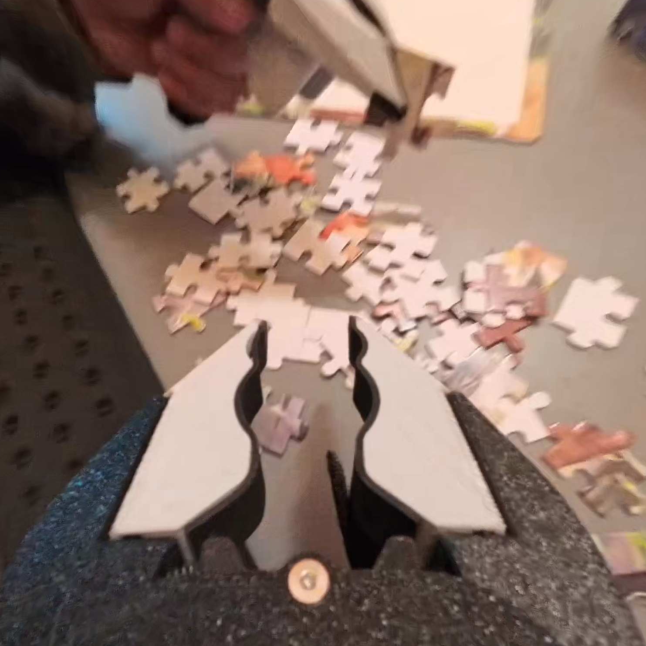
1. Please tell me the depth of point (120, 343) as seen from the camera.
Around 20.2 cm.
2. Less than 10 cm between the lens and point (27, 141)?
No.
3. Estimate how far point (626, 549) lies from point (99, 448) in the physical scene.
Around 24.9 cm.
4. Next: point (461, 363) or point (587, 32), which is closer to the camera?
Point (461, 363).
5. Looking at this photo, what's the depth of point (91, 412)?
Around 17.7 cm.
